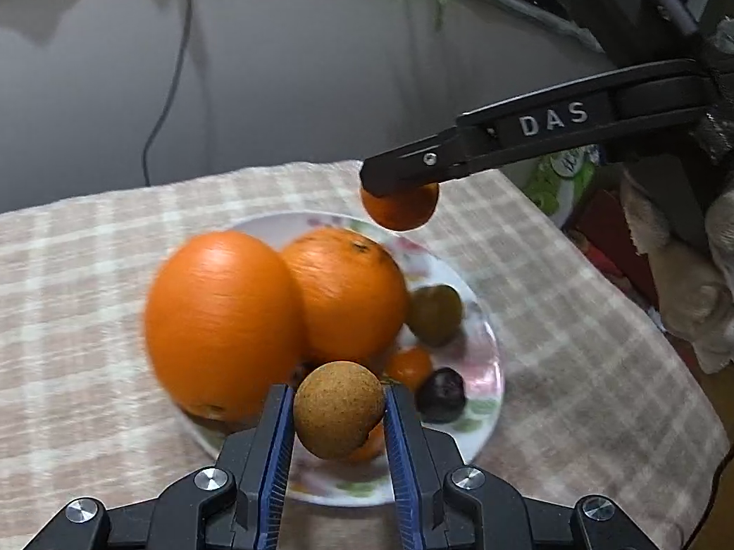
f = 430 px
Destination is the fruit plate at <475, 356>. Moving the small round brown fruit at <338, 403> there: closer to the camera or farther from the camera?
farther
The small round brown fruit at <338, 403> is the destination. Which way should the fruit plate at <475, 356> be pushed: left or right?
left
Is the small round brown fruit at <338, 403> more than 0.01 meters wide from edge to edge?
yes
